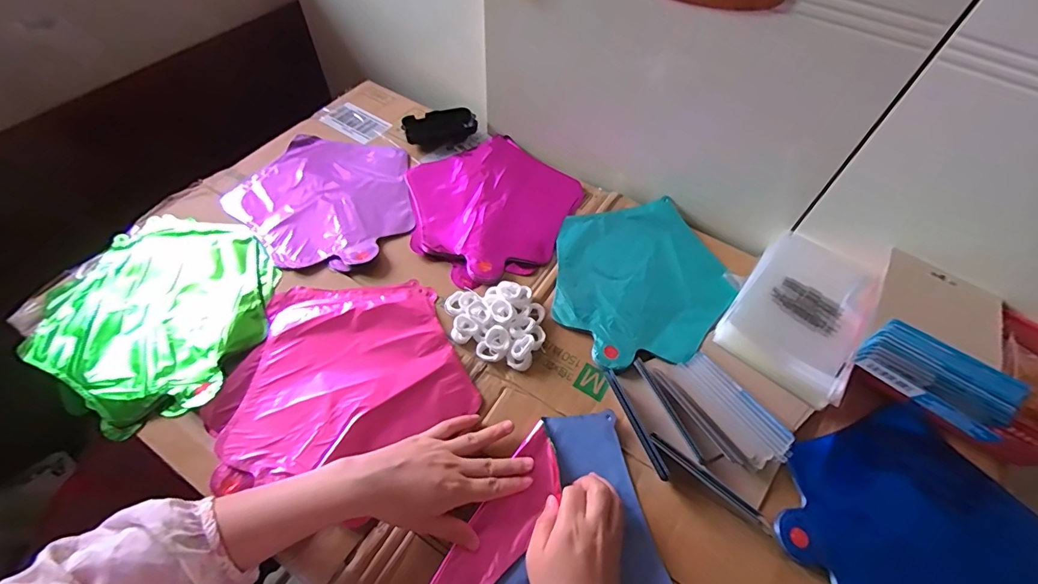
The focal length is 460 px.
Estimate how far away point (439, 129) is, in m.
0.691
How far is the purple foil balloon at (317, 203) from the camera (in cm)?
61.7
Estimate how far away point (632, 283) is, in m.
0.557
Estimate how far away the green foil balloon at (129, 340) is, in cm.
51.2
